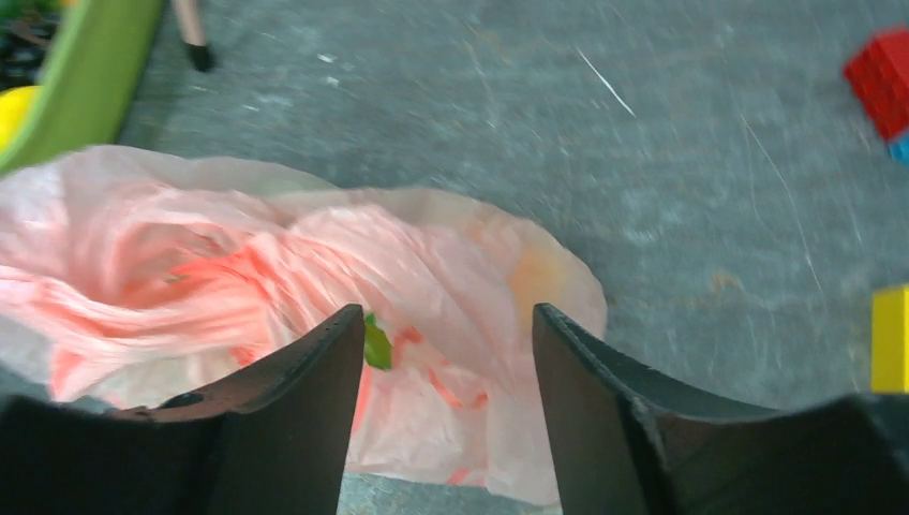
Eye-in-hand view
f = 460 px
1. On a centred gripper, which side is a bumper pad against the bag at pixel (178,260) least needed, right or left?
right
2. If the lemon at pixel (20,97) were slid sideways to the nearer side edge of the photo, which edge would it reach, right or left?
left
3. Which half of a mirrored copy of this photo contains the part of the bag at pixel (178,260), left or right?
right
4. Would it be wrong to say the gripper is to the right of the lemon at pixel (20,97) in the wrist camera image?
no
